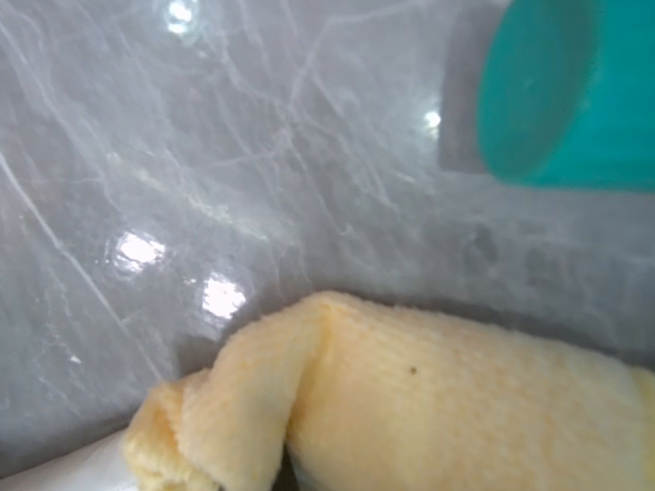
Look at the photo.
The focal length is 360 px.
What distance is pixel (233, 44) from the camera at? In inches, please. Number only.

2.8

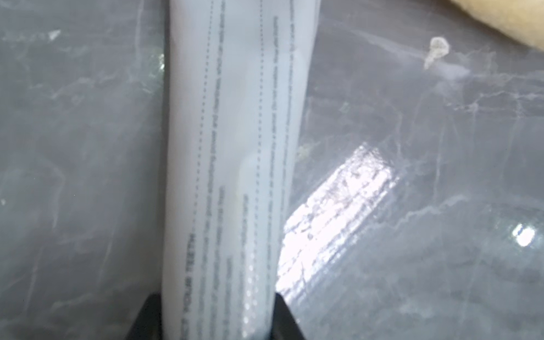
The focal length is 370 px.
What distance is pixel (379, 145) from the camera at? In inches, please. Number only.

5.0

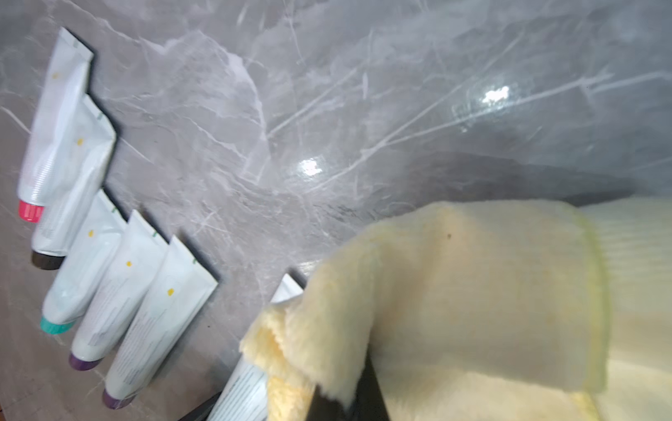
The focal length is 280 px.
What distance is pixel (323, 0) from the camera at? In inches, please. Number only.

5.4

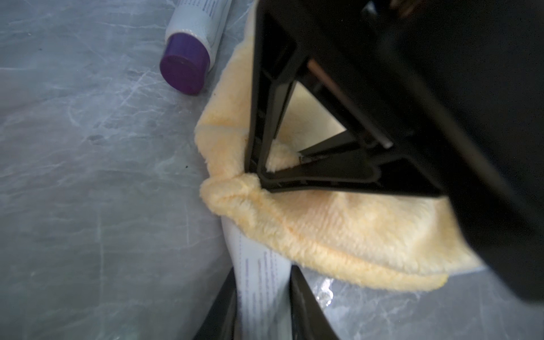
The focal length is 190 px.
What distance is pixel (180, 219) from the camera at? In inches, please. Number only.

3.9

